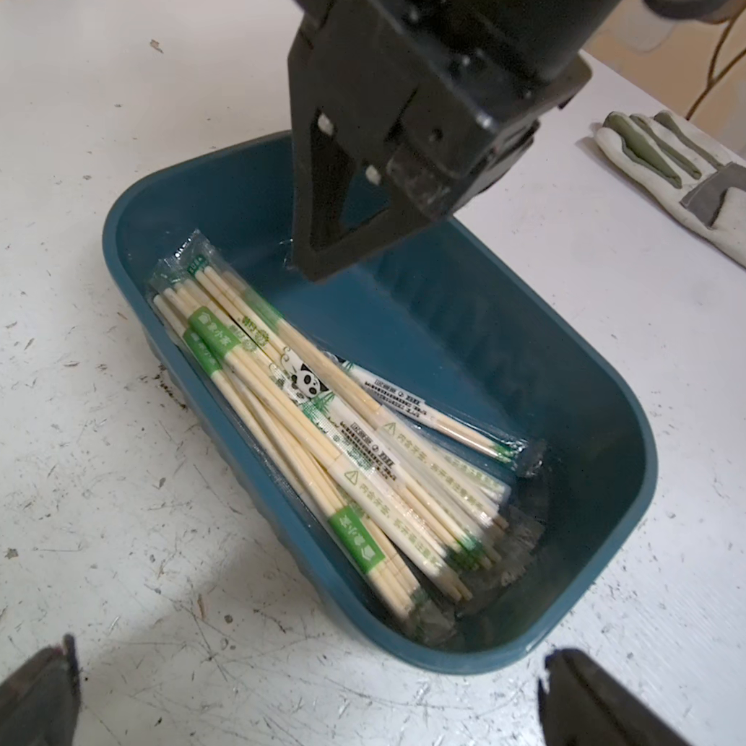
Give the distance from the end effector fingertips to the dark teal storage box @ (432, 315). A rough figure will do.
9 inches

